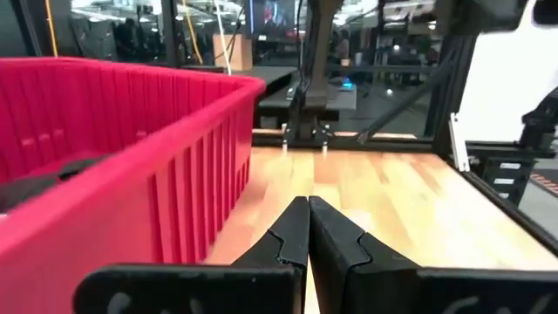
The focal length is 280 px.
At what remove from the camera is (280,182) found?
0.59 metres

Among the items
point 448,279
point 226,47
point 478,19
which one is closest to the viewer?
point 448,279

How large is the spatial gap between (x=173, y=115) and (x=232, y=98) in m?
0.30

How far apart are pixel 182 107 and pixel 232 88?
11.8 centimetres

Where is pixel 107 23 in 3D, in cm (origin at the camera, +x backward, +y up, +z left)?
(-374.9, 183.5, 233.4)

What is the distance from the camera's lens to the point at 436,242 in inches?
16.31

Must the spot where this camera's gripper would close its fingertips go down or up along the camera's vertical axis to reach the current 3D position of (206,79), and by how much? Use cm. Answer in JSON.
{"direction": "up", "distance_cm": 17.8}

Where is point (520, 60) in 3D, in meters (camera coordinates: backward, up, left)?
(-0.688, 0.244, -0.592)

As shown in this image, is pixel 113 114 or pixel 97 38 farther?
pixel 97 38

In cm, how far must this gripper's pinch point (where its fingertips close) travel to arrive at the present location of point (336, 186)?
48.4

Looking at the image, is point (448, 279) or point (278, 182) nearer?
point (448, 279)

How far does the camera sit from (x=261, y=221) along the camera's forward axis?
46.1 centimetres

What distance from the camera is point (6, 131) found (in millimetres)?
485

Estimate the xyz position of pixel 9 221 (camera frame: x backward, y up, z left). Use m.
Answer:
(-0.104, -0.023, 0.101)

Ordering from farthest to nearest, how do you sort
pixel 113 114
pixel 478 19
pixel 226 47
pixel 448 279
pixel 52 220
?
pixel 226 47 > pixel 113 114 > pixel 478 19 > pixel 52 220 > pixel 448 279

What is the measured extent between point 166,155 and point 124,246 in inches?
2.53

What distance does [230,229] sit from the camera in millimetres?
439

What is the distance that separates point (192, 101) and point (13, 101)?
11.88 inches

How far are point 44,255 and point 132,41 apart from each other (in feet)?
14.80

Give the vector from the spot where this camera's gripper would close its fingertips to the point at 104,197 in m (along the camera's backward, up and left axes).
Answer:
(-0.027, 0.000, 0.097)

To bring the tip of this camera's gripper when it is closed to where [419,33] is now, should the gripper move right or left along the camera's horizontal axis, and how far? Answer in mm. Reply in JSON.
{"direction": "right", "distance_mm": 138}

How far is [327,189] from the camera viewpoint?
56.8 cm

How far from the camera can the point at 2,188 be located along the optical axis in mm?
388

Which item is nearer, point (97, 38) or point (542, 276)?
point (542, 276)

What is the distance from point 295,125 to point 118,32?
4.04 metres

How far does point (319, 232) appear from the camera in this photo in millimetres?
81

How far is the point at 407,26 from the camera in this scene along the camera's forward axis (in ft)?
1.01
